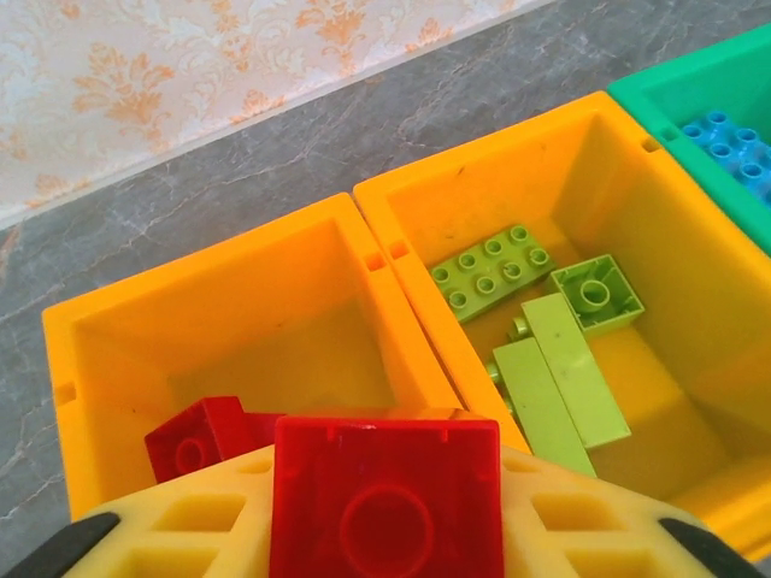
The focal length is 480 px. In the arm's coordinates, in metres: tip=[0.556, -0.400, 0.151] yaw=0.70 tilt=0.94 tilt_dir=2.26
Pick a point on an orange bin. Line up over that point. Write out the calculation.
Orange bin: pixel (241, 289)
Going straight down, the gripper lands at: (385, 465)
Error right in the picture ≈ -0.058 m
Error up in the picture ≈ 0.076 m
Picture right, in the arm's axes = (cos(yaw), sin(yaw)) = (cos(0.70), sin(0.70)) = (0.765, 0.644)
Picture up, in the arm's axes = (-sin(yaw), cos(yaw)) = (-0.644, 0.765)
Move = error right × picture right + error up × picture up = -0.058 × (0.765, 0.644) + 0.076 × (-0.644, 0.765) = (-0.093, 0.021) m
Goal = tip + move = (0.556, -0.400) + (-0.093, 0.021) = (0.463, -0.379) m
Length of the move = √((-0.093)² + 0.021²) = 0.095 m
Lined up before moving (within 0.02 m)? 0.095 ≥ 0.02, so no
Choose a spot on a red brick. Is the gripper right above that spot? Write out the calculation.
Red brick: pixel (387, 495)
Going straight down, the gripper lands at: (385, 465)
Error right in the picture ≈ 0.000 m
Error up in the picture ≈ -0.008 m
Picture right, in the arm's axes = (cos(yaw), sin(yaw)) = (cos(0.70), sin(0.70)) = (0.765, 0.644)
Picture up, in the arm's axes = (-sin(yaw), cos(yaw)) = (-0.644, 0.765)
Move = error right × picture right + error up × picture up = 0.000 × (0.765, 0.644) + (-0.008) × (-0.644, 0.765) = (0.005, -0.006) m
Goal = tip + move = (0.556, -0.400) + (0.005, -0.006) = (0.561, -0.406) m
Length of the move = √(0.005² + (-0.006)²) = 0.008 m
Lined up (within 0.02 m)? 0.008 < 0.02, so yes
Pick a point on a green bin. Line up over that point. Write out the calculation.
Green bin: pixel (688, 96)
Going straight down, the gripper lands at: (385, 465)
Error right in the picture ≈ 0.142 m
Error up in the picture ≈ 0.168 m
Picture right, in the arm's axes = (cos(yaw), sin(yaw)) = (cos(0.70), sin(0.70)) = (0.765, 0.644)
Picture up, in the arm's axes = (-sin(yaw), cos(yaw)) = (-0.644, 0.765)
Move = error right × picture right + error up × picture up = 0.142 × (0.765, 0.644) + 0.168 × (-0.644, 0.765) = (0.000, 0.220) m
Goal = tip + move = (0.556, -0.400) + (0.000, 0.220) = (0.556, -0.180) m
Length of the move = √(0.000² + 0.220²) = 0.220 m
Lined up before moving (within 0.02 m)? 0.220 ≥ 0.02, so no
